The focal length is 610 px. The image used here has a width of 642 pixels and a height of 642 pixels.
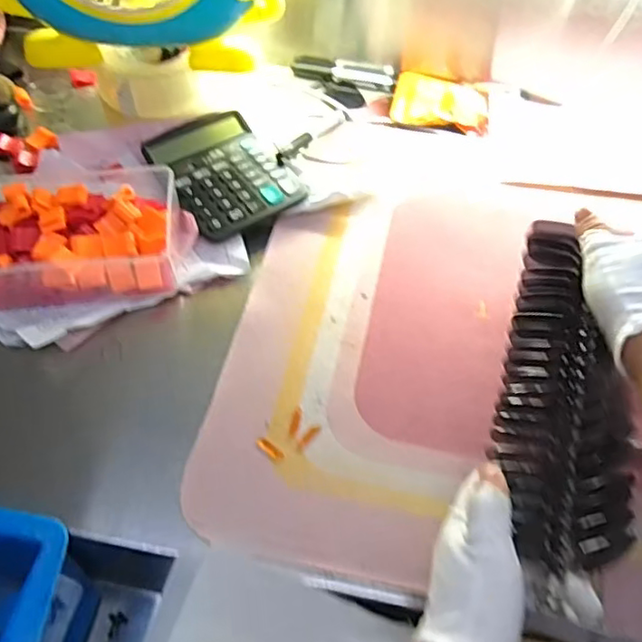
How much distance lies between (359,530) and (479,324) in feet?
0.689

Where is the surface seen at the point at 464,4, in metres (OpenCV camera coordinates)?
(0.169, -0.372, 0.700)

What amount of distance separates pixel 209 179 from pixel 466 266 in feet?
0.884

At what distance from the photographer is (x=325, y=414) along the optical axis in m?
0.494

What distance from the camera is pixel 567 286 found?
469mm

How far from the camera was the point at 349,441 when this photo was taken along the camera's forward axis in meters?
0.481

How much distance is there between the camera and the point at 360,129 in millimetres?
701

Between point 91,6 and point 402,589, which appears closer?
point 402,589

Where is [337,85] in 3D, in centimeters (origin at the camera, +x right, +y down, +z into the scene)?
(2.1, -29.9, 76.6)

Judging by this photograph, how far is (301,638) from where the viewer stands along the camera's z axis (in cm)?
40.7

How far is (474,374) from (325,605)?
0.696 feet

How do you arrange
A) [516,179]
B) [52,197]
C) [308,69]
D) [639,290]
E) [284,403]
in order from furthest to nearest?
1. [308,69]
2. [516,179]
3. [52,197]
4. [284,403]
5. [639,290]

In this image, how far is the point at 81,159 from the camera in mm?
635

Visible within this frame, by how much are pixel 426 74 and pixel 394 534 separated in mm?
564

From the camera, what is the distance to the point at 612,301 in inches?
16.27

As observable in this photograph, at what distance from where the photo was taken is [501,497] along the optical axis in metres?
0.362

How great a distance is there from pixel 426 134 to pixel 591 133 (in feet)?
0.665

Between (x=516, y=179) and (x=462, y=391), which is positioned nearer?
(x=462, y=391)

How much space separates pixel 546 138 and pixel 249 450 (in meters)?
0.512

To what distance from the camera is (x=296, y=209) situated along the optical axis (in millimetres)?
611

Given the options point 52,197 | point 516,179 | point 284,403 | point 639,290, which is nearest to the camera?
point 639,290

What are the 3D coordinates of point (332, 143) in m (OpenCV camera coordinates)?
(0.013, -0.199, 0.678)

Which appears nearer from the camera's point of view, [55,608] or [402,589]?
[402,589]
